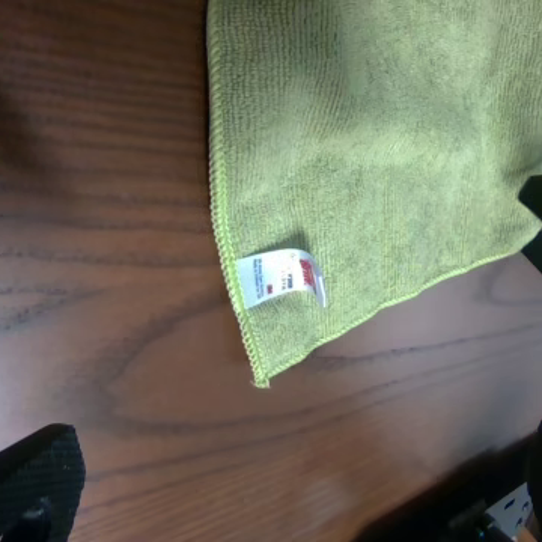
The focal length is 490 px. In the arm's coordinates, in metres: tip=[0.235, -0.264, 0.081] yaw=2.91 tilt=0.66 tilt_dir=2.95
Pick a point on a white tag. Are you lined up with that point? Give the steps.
White tag: pixel (280, 271)
Where the gripper would land if lowered vertically: (122, 279)
Offset right in the picture ≈ 0.060 m
Offset up in the picture ≈ -0.011 m
Picture right, in the arm's axes = (cos(yaw), sin(yaw)) = (cos(2.91), sin(2.91)) = (-0.973, 0.230)
Picture up, in the arm's axes = (-sin(yaw), cos(yaw)) = (-0.230, -0.973)
Move = offset right × picture right + offset up × picture up = 0.060 × (-0.973, 0.230) + (-0.011) × (-0.230, -0.973) = (-0.056, 0.025) m
New position = tip + move = (0.235, -0.264) + (-0.056, 0.025) = (0.179, -0.239) m
Distance to move = √((-0.056)² + 0.025²) = 0.061 m
Lined up (within 0.02 m)? 0.061 ≥ 0.02, so no
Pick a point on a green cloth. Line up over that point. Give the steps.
Green cloth: pixel (398, 106)
Where the gripper would land if lowered vertically: (122, 279)
Offset right in the picture ≈ 0.118 m
Offset up in the picture ≈ 0.048 m
Picture right, in the arm's axes = (cos(yaw), sin(yaw)) = (cos(2.91), sin(2.91)) = (-0.973, 0.230)
Picture up, in the arm's axes = (-sin(yaw), cos(yaw)) = (-0.230, -0.973)
Move = offset right × picture right + offset up × picture up = 0.118 × (-0.973, 0.230) + 0.048 × (-0.230, -0.973) = (-0.126, -0.020) m
New position = tip + move = (0.235, -0.264) + (-0.126, -0.020) = (0.109, -0.284) m
Distance to move = √((-0.126)² + (-0.020)²) = 0.128 m
Lined up before the move (within 0.02 m)? 0.128 ≥ 0.02, so no
